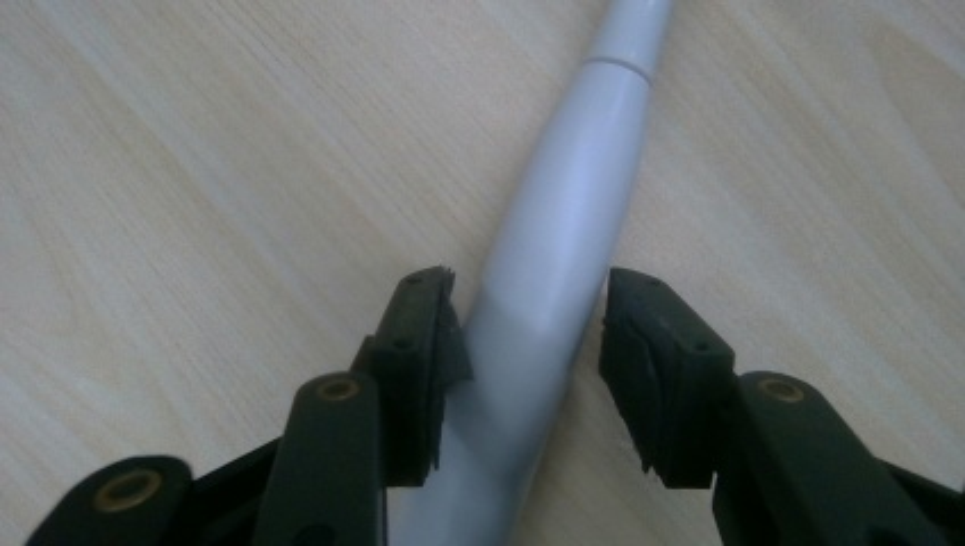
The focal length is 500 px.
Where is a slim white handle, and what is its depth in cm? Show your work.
Position in the image: (547, 265)
Opposite edges: (491, 258), (598, 297)
Apparent span = sqrt((598 - 491)**2 + (297 - 258)**2) = 114 px
Actual span ~ 2.2 cm
Distance = focal length * actual span / apparent span = 500 * 2.2 / 114 = 9.6 cm
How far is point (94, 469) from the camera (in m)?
0.12
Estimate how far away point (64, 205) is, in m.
0.13
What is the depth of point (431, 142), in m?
0.12
